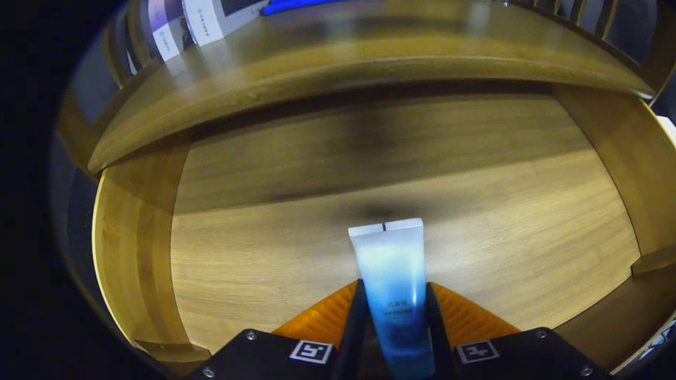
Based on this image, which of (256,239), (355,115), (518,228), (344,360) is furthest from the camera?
(355,115)

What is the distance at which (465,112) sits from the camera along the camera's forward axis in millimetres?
203

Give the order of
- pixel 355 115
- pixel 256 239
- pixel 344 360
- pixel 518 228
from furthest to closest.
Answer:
pixel 355 115, pixel 256 239, pixel 518 228, pixel 344 360

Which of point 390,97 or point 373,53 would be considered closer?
point 373,53

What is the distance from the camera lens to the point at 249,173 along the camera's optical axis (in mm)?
217

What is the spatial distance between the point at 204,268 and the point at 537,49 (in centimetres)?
33.8

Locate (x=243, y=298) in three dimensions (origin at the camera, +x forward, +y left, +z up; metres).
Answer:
(0.168, 0.084, -0.100)

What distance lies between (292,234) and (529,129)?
0.258 m

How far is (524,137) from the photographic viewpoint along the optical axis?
0.586 feet

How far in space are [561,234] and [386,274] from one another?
15.8 centimetres

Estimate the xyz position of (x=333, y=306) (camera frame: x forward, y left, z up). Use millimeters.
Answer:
(116, 6, -72)

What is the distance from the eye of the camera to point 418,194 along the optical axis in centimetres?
17.7

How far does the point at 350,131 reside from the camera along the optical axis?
0.215m

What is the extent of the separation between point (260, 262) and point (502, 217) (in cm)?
19.7

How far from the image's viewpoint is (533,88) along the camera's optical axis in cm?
20.2

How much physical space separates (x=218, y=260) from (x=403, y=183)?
0.178 metres

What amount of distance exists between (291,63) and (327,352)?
0.152 metres

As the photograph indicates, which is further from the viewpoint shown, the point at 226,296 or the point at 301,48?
the point at 226,296

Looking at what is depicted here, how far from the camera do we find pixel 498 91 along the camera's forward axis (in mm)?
208

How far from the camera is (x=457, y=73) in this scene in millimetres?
96

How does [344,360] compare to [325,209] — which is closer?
[344,360]

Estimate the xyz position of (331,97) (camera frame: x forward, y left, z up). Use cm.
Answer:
(24.1, 1.2, 11.3)

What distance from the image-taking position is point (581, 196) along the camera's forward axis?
0.453 feet
